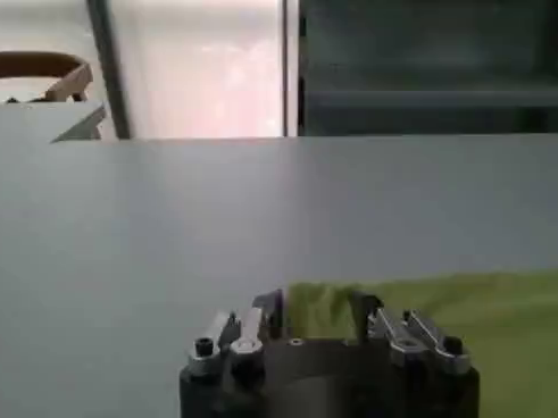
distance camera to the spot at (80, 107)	57 centimetres
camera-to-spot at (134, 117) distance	160 centimetres
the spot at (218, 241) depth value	27 centimetres
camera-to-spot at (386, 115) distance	136 centimetres
